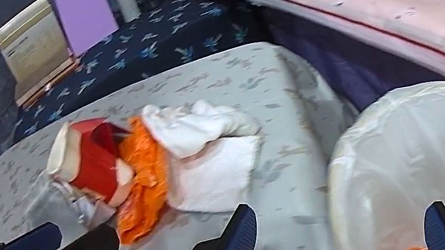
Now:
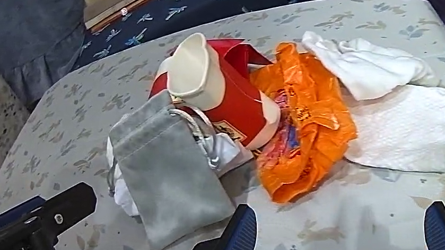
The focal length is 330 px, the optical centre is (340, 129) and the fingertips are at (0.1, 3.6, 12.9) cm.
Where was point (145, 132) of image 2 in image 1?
[40, 200]
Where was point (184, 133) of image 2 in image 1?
[61, 199]
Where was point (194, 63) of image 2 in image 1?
[60, 147]
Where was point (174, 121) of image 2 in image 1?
[53, 191]
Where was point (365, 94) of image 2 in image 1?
[183, 153]
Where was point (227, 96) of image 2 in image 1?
[82, 169]
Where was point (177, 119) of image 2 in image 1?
[55, 190]
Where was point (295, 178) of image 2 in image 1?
[132, 226]
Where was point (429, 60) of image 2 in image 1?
[254, 109]
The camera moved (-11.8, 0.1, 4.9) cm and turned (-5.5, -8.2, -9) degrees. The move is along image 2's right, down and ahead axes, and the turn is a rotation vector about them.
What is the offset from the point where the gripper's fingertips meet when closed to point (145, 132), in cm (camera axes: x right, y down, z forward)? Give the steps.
In image 1: (40, 200)
Lens distortion: too large to triangulate
Estimated depth ≈ 19.3 cm
Right of the camera ≈ -13.1 cm
Down from the camera ≈ 0.2 cm
Offset = (right, down, depth) − fingertips = (-13.1, 0.2, 19.3) − (0.1, 3.6, 12.9) = (-13.2, -3.4, 6.4) cm
Would the fingertips close on that exact spot? no
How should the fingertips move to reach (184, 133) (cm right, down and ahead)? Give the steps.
In image 1: (61, 199)
Lens distortion: too large to triangulate
Estimated depth ≈ 19.3 cm
Right of the camera ≈ -9.9 cm
Down from the camera ≈ 0.3 cm
Offset = (right, down, depth) − fingertips = (-9.9, 0.3, 19.3) − (0.1, 3.6, 12.9) = (-10.0, -3.3, 6.4) cm
Would the fingertips close on that exact spot? no
